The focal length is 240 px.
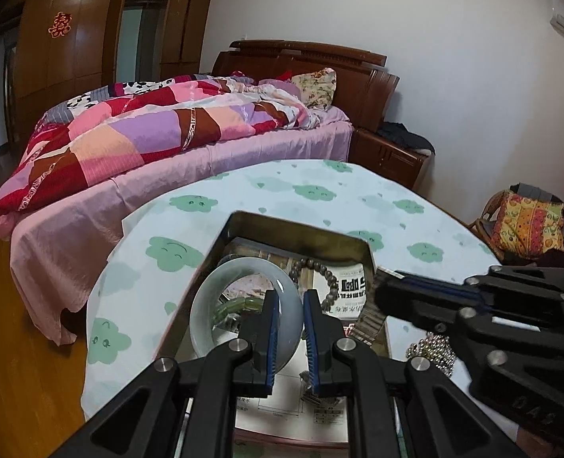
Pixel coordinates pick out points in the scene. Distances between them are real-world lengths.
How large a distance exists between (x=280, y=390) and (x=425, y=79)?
2.013 m

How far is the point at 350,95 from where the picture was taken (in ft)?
5.121

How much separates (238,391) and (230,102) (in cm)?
127.2

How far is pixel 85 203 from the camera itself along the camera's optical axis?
52.4 cm

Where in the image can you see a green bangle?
[238, 305]

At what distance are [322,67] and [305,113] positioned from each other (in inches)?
29.56

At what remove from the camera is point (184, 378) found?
0.064 m

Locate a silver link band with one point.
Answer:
(366, 317)

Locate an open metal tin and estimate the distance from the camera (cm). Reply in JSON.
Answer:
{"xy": [297, 225], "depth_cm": 25.1}

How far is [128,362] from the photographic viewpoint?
5.40 inches

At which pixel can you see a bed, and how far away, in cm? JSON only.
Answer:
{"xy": [166, 139], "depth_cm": 73.8}

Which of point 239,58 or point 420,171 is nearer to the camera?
point 420,171

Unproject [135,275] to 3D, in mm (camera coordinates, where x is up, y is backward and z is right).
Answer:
(-44, -205, -143)

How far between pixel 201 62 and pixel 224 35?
0.610 meters

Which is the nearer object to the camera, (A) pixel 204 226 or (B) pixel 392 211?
(A) pixel 204 226

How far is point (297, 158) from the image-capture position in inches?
47.95

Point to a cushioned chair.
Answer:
(528, 226)

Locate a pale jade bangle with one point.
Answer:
(246, 264)

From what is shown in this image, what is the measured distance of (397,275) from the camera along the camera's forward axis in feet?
0.364

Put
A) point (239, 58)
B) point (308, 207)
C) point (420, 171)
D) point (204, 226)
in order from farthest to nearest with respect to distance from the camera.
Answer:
1. point (239, 58)
2. point (420, 171)
3. point (308, 207)
4. point (204, 226)

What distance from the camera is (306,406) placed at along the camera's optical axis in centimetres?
14.1

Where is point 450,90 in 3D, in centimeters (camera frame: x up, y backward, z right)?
(101.8, -124.5, 121.3)

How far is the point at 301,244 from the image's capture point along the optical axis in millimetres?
264
